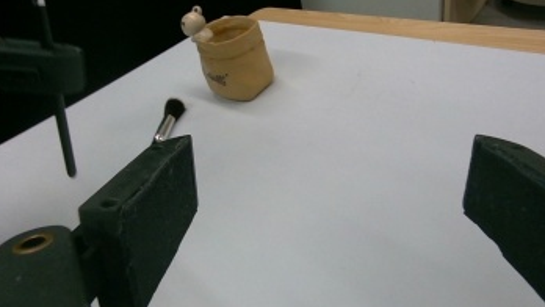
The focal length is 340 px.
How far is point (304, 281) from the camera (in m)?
0.217
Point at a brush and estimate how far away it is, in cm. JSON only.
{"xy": [174, 107], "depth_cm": 40.1}
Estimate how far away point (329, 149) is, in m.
0.306
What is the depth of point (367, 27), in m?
0.526
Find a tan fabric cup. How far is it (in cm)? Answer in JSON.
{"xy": [237, 66], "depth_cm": 36.9}
